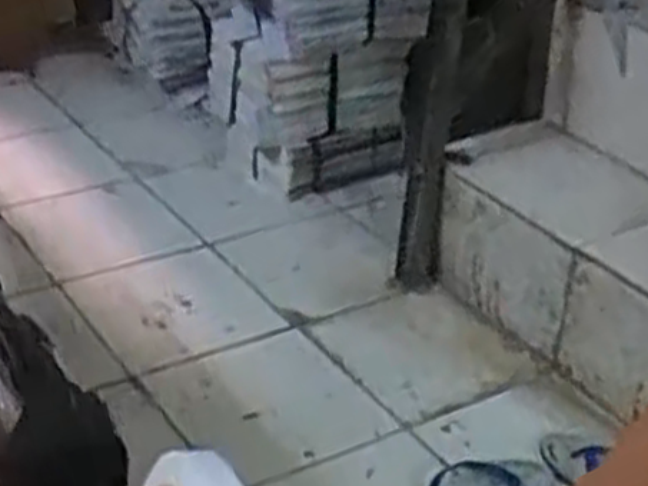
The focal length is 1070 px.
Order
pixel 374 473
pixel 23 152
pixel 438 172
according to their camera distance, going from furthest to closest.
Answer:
pixel 23 152
pixel 438 172
pixel 374 473

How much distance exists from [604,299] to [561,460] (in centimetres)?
25.9

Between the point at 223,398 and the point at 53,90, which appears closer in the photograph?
the point at 223,398

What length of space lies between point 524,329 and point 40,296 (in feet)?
2.71

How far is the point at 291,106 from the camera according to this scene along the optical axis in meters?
2.12

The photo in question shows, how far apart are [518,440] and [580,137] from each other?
608mm

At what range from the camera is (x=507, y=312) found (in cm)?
187.8

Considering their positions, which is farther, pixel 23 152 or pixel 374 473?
pixel 23 152

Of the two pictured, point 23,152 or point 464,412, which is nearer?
point 464,412

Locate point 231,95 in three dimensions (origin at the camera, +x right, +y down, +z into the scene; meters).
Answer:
(-0.191, -0.301, 2.205)

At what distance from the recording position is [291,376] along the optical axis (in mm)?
1689

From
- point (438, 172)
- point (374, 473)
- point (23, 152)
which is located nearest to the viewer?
point (374, 473)

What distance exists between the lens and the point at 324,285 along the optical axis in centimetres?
192.6

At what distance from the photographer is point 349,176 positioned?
2267 millimetres

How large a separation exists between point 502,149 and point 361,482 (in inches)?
27.53

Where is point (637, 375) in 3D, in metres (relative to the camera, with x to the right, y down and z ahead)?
(0.468, 0.200, 1.631)

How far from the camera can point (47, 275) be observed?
188.3cm

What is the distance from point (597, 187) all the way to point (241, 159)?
0.77 m

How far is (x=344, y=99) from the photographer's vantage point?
2.21 meters

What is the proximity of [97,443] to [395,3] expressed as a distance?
5.375ft

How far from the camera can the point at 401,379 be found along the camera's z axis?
5.601 ft

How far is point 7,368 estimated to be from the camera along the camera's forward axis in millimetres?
776

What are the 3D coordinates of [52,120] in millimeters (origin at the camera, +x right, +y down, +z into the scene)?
(-623, -280, 2446)
